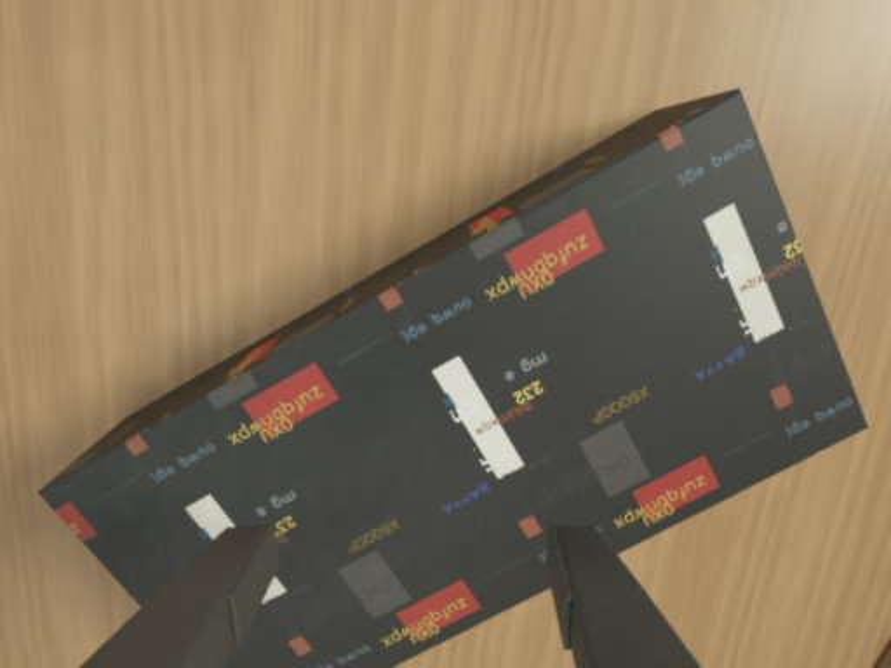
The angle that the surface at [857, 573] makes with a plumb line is 90°.
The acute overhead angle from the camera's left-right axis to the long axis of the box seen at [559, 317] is 30°.
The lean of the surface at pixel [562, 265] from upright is 90°.
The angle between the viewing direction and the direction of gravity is 16°.
